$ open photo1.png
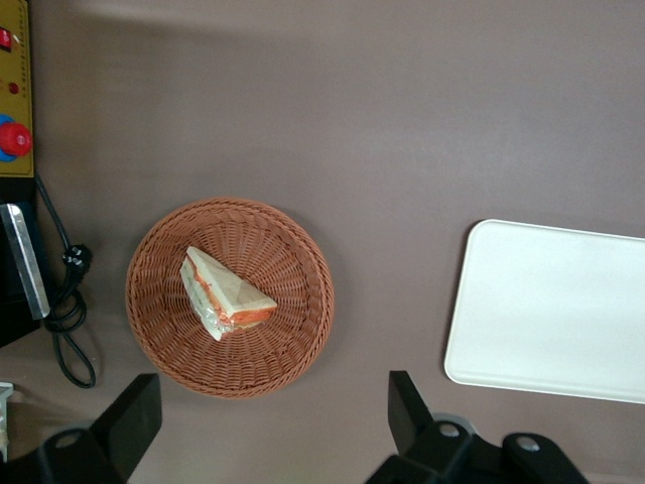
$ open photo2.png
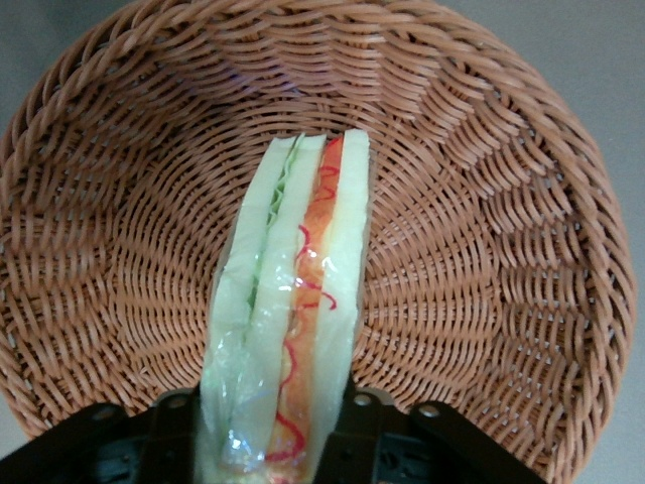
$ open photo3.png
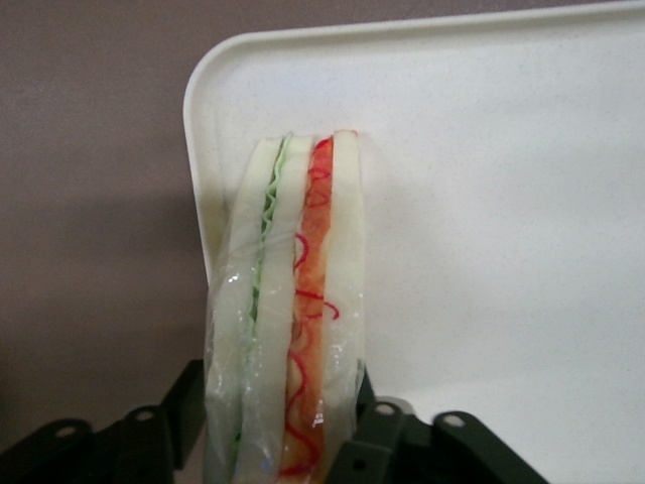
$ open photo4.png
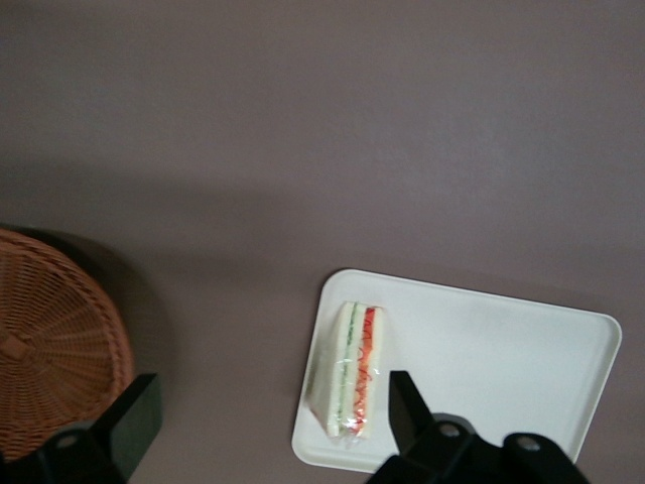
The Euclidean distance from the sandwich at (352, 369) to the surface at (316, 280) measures 11.4 cm.
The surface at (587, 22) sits 41.3 cm from the camera.
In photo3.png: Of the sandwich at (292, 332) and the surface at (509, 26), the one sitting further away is the surface at (509, 26).
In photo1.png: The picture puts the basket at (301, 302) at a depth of 59.0 cm.
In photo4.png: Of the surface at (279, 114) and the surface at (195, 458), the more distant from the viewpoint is the surface at (195, 458).
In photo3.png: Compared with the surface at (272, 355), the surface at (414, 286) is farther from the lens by 7.5 cm.
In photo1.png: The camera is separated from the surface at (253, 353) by 60.3 cm.
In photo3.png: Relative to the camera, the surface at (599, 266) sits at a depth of 19.6 cm.
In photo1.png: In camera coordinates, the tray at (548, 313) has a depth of 61.1 cm.
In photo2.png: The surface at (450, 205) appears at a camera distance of 19.3 cm.
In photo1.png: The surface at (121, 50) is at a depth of 54.5 cm.
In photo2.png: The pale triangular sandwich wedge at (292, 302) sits 13.2 cm from the camera.
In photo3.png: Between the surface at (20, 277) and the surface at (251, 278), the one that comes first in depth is the surface at (251, 278).
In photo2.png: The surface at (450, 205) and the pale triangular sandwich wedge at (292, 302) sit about 10.3 cm from each other.
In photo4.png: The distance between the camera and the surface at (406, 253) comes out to 45.9 cm.
